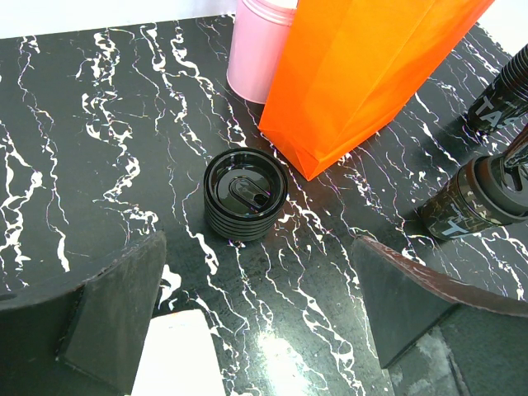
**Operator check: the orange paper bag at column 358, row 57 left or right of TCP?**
Right

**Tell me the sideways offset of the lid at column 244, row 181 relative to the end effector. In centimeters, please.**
Left: 2.2 cm

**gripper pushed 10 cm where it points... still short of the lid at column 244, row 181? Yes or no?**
Yes

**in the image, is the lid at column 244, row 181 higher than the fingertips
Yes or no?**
Yes

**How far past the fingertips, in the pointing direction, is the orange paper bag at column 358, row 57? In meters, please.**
~0.203 m

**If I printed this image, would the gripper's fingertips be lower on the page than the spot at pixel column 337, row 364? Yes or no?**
No

